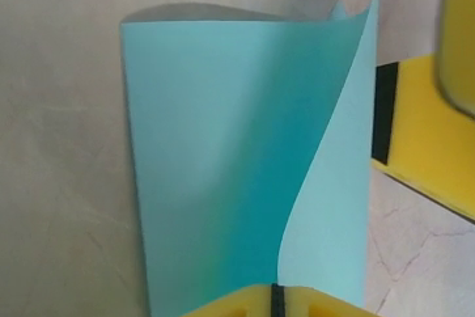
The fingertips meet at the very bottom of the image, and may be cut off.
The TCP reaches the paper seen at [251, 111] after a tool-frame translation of 0.6 cm to the left, 2.5 cm up and 3.4 cm forward.
